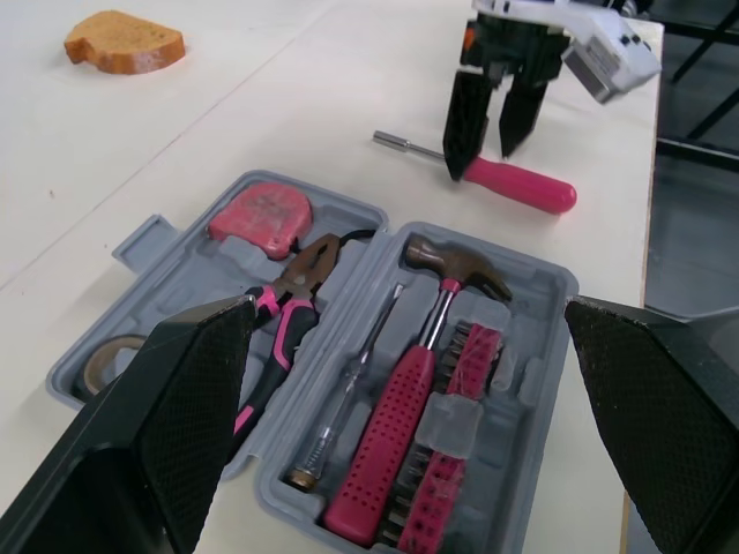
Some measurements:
distance from camera to the tape roll seen at (101, 359)?
1: 12.5 centimetres 2: 24.8 centimetres 3: 49.1 centimetres
2
please estimate depth for the spot at (229, 287)
1: 28.2 centimetres 2: 6.0 centimetres 3: 13.0 centimetres
1
the depth at the spot at (665, 382)?
1: 3.4 centimetres 2: 14.0 centimetres 3: 6.9 centimetres
3
The spot at (66, 49) is how far from the camera?
1: 45.4 centimetres 2: 95.8 centimetres
1
What's the depth of the spot at (337, 233) in this frame?
1: 32.0 centimetres 2: 48.2 centimetres
1
how far away is the spot at (174, 328) from the camera in this shot
1: 7.5 centimetres 2: 4.6 centimetres
1
